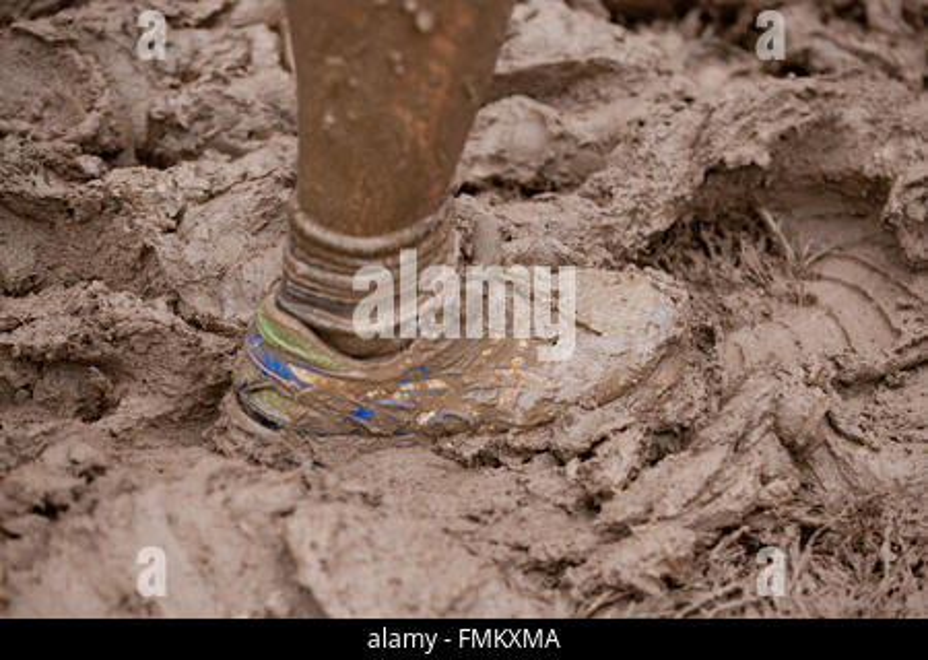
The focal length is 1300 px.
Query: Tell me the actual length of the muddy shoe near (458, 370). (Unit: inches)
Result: Around 11 in, longest side.
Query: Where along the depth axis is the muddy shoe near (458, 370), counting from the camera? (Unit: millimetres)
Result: The muddy shoe near (458, 370) sits about 788 mm away.
